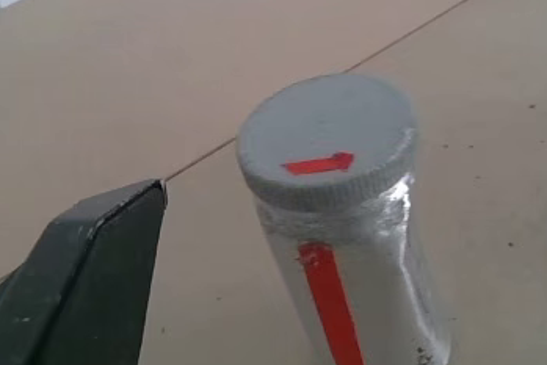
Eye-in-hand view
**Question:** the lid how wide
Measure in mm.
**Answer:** Approximately 46mm

